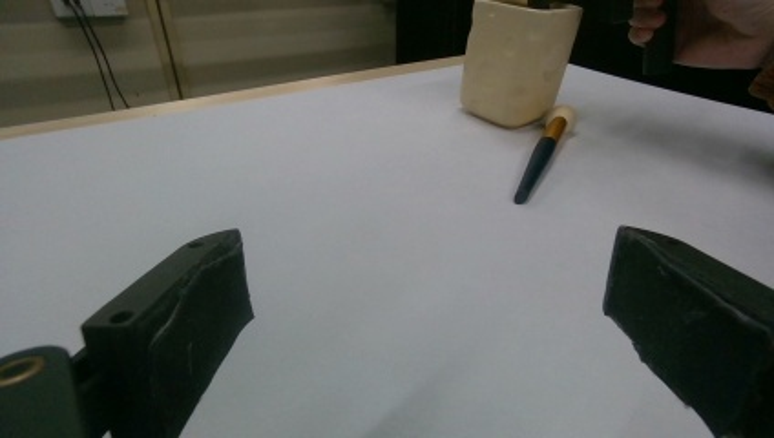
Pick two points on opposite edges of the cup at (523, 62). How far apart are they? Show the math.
Physical size ≈ 9.5 cm
Endpoints: (467, 53), (564, 70)
Size in pixels = √((564 − 467)² + (70 − 53)²) = 98 px
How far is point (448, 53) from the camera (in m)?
1.321
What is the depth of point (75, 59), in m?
1.124
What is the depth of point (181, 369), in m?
0.068
